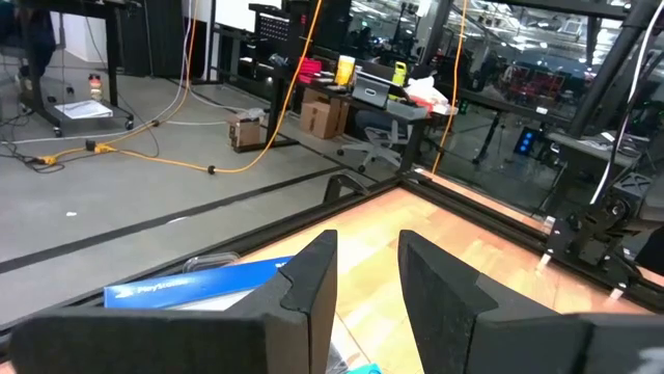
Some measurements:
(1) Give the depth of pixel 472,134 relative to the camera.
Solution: 143.1in.
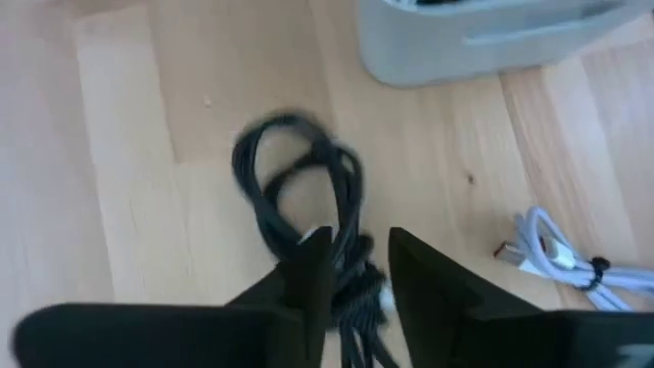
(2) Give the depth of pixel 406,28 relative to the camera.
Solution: 4.9in.
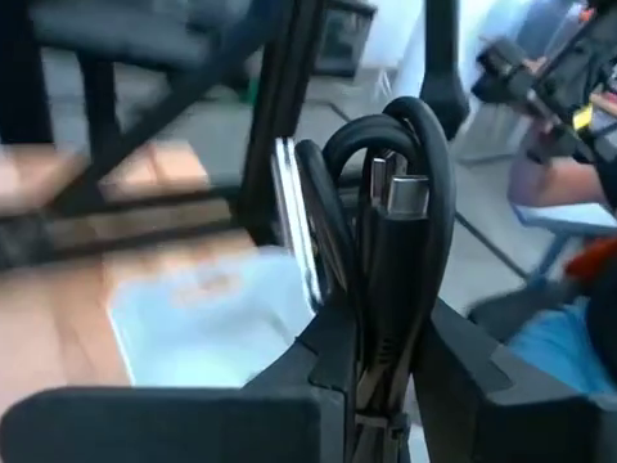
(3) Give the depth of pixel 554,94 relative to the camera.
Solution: 18.2in.
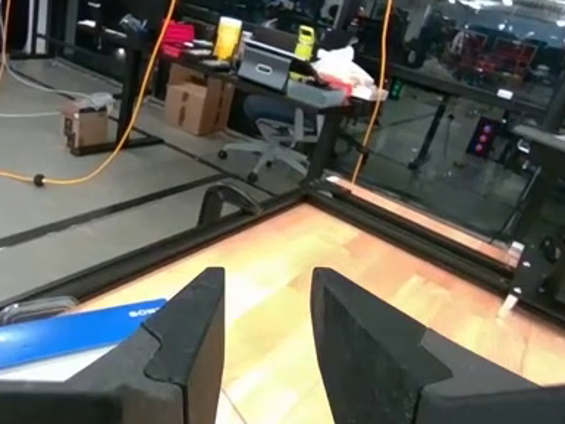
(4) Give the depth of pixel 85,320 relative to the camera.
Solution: 11.7in.
